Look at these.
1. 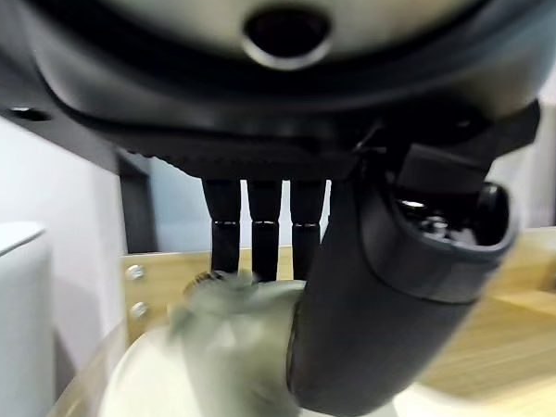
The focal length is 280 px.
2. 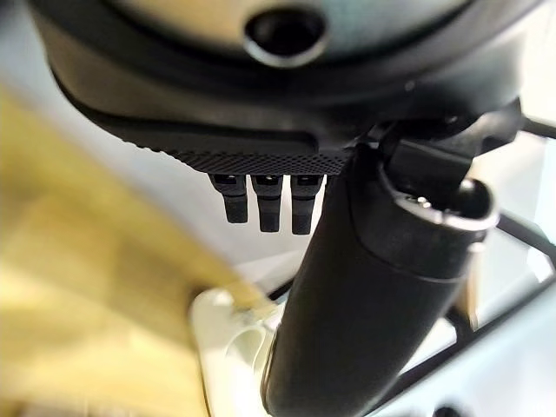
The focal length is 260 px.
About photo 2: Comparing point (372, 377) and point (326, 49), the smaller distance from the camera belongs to point (326, 49).
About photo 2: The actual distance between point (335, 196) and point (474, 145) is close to 3 cm.
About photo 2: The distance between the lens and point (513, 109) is 6 cm.
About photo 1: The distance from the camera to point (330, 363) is 7 cm.
